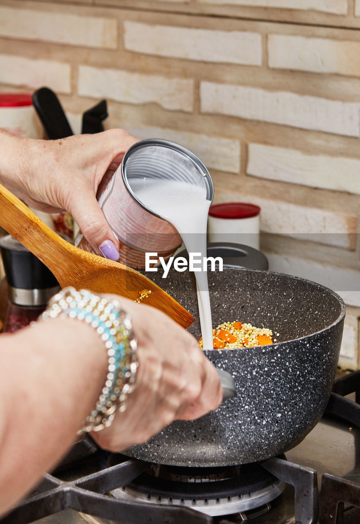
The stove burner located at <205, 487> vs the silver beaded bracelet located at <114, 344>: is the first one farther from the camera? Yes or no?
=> yes
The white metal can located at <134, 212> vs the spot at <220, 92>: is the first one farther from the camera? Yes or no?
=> no
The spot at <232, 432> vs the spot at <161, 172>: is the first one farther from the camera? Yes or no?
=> no
